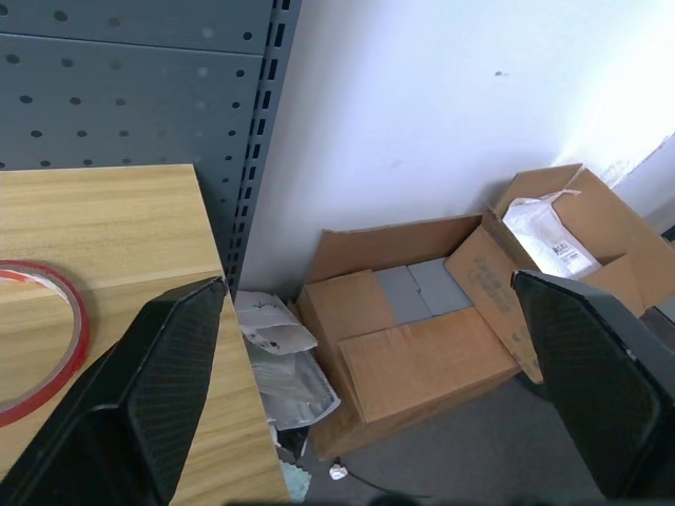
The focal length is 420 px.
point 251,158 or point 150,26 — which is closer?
point 150,26

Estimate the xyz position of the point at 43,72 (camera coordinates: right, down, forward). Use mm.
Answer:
(-193, -121, 273)

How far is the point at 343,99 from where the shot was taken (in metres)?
0.535

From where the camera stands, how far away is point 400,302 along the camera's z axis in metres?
0.897

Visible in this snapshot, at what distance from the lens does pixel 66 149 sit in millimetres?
327

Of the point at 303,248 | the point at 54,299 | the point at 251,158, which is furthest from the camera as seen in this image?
the point at 303,248

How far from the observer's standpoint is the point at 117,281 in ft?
0.948

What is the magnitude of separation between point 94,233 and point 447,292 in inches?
31.23

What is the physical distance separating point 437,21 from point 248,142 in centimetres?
27.9

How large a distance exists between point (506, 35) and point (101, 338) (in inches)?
23.23

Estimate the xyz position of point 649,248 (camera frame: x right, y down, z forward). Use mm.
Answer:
(668, -11, 865)

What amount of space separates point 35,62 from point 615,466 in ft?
1.148

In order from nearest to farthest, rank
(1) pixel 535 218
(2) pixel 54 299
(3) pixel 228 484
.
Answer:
(3) pixel 228 484
(2) pixel 54 299
(1) pixel 535 218

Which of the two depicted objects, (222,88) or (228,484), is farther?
(222,88)

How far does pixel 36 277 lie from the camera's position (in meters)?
0.270

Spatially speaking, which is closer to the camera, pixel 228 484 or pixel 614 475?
pixel 614 475

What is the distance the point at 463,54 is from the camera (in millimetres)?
550

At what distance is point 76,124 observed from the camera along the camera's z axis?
12.33 inches

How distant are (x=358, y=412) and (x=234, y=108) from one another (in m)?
0.562

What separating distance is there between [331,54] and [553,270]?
0.663m

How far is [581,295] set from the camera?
79mm

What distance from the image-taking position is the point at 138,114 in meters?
0.327

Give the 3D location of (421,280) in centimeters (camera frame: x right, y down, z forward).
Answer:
(20.4, 6.3, 95.4)
